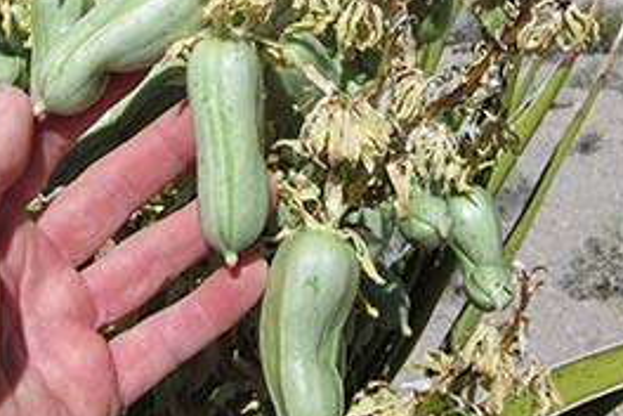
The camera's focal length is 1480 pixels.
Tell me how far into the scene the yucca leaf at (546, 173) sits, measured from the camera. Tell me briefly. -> That's 32.4 inches.
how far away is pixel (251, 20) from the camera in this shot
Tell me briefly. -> Somewhere near 24.1 inches.
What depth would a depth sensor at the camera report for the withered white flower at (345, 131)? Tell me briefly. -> The withered white flower at (345, 131) sits about 23.8 inches away.
